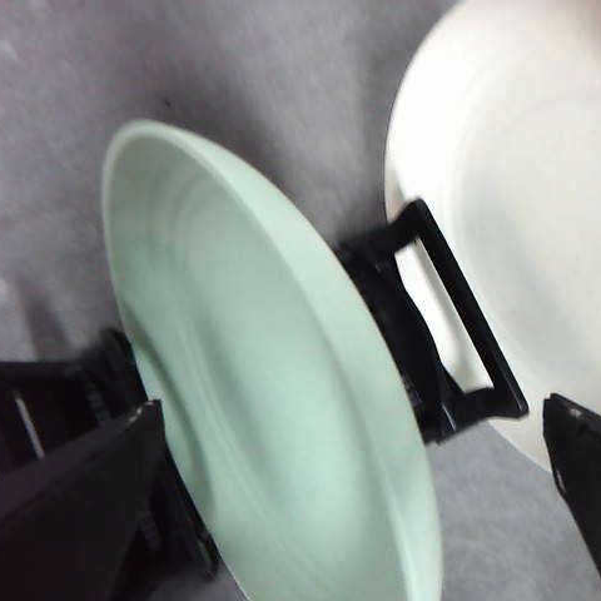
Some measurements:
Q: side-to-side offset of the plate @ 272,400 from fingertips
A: left 3.2cm
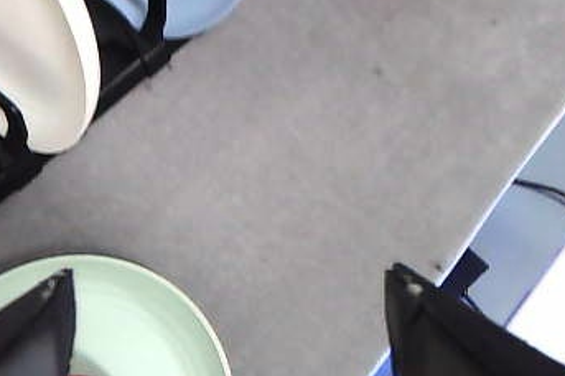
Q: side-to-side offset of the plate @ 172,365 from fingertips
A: left 3.8cm
